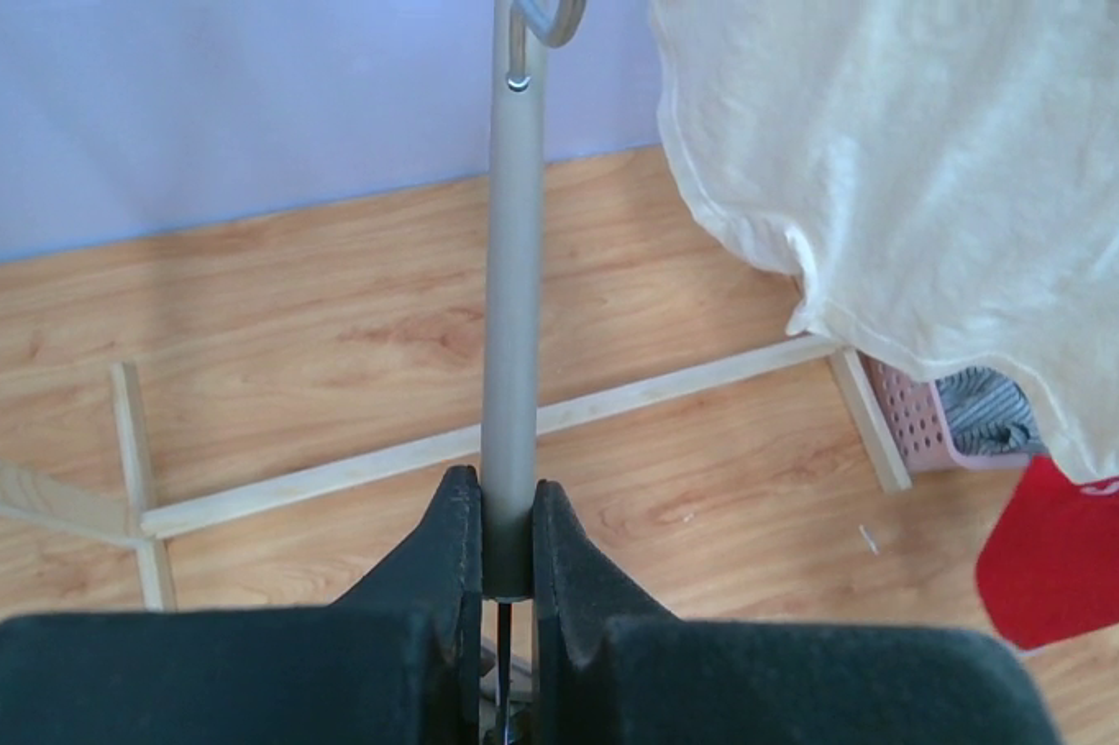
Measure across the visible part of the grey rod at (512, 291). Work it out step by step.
Physical span ≈ 9.2 cm
Opposite edges: (504, 601), (518, 89)
Span in the image = √((518 − 504)² + (601 − 89)²) = 512 px
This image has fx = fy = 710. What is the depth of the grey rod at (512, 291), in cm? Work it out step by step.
Depth = focal length × physical span ÷ span in the image = 710 × 9.2 ÷ 512 = 12.8 cm
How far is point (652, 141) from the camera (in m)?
0.686
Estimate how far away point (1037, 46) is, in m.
0.246
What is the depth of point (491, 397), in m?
0.127
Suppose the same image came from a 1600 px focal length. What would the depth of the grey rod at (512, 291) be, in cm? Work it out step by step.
Depth = focal length × physical span ÷ span in the image = 1600 × 9.2 ÷ 512 = 28.7 cm
